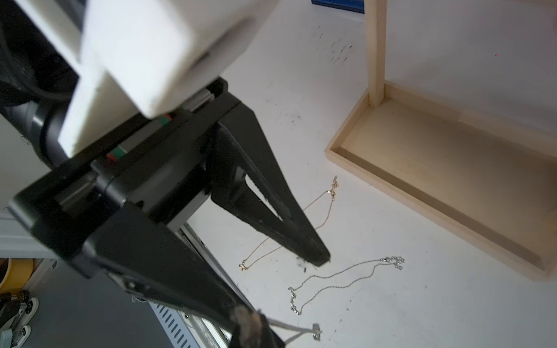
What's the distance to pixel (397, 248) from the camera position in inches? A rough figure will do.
Approximately 17 in
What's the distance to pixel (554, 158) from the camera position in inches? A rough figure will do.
Approximately 16 in
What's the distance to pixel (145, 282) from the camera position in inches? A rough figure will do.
Approximately 3 in
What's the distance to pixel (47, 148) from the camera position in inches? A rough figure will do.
Approximately 5 in
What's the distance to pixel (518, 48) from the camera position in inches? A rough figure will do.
Approximately 18 in
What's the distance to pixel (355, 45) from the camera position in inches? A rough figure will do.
Approximately 22 in
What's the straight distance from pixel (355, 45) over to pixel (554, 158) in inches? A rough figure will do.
Approximately 14 in
